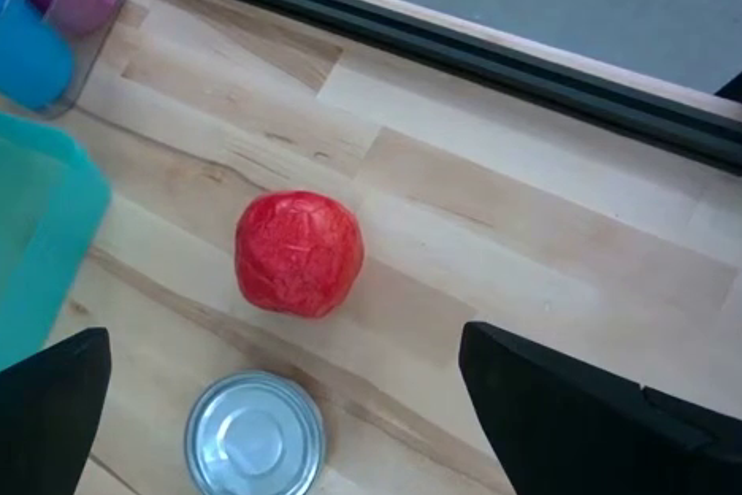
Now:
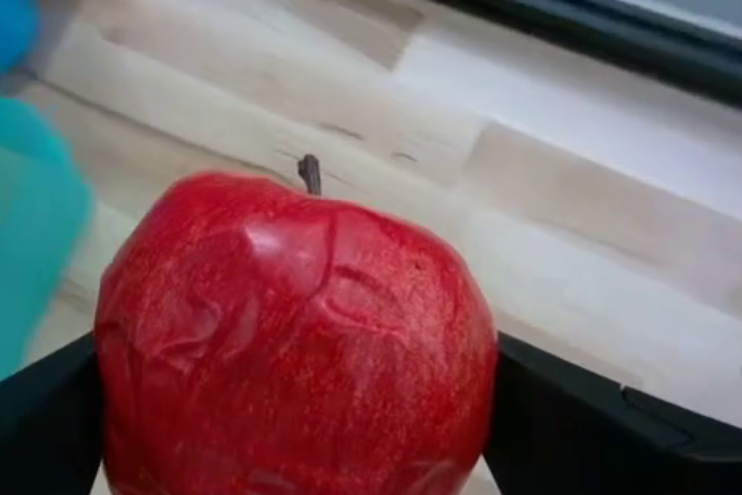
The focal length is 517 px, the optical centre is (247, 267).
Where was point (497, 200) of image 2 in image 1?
[385, 185]
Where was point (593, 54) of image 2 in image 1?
[462, 76]
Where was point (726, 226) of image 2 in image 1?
[546, 200]
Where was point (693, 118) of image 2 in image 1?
[531, 121]
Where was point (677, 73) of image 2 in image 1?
[519, 89]
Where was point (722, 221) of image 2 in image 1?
[543, 197]
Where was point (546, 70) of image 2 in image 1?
[428, 88]
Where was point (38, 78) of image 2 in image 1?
[74, 106]
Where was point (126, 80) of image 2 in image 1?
[133, 105]
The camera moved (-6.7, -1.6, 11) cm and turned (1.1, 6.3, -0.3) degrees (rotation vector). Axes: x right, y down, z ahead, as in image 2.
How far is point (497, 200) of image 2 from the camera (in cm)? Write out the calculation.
Match in image 1: (385, 185)
Lens distortion: small
With the camera's turn undone = (385, 185) rotated by (-1.1, -6.3, 0.3) degrees = (326, 197)
Disparity in x = 326 - 497 = -171 px
Pixels from centre = 326 - 247 = 79 px
Depth = (focal length × move right - pixels from centre × move ahead) / disparity = (517 × (-6.7) - 79 × 11) / (-171) = (-3463.9 - 869) / (-171) = -4332.9 / (-171) = 25.3 cm
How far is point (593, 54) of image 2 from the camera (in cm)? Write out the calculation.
Match in image 1: (462, 76)
Lens distortion: small
With the camera's turn undone = (462, 76) rotated by (-1.1, -6.3, 0.3) degrees = (398, 95)
Disparity in x = 398 - 593 = -195 px
Pixels from centre = 398 - 247 = 151 px
Depth = (focal length × move right - pixels from centre × move ahead) / disparity = (517 × (-6.7) - 151 × 11) / (-195) = (-3463.9 - 1661) / (-195) = -5124.9 / (-195) = 26.3 cm
